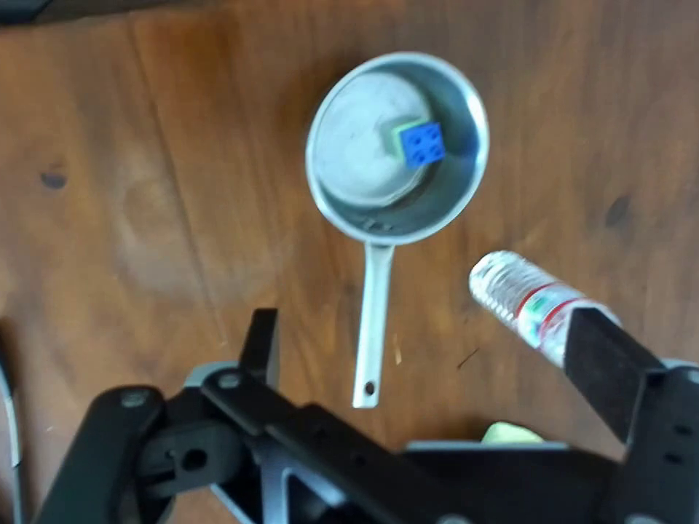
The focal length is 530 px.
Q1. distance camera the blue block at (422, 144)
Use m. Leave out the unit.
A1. 0.49

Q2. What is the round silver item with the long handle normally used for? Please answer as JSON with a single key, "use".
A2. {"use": "cooking or heating food"}

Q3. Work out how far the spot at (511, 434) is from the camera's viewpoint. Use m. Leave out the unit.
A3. 0.68

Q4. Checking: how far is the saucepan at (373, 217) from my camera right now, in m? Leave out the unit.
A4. 0.51

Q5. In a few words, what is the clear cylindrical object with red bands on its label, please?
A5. A plastic bottle

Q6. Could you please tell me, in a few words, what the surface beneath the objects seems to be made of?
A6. Brown wood

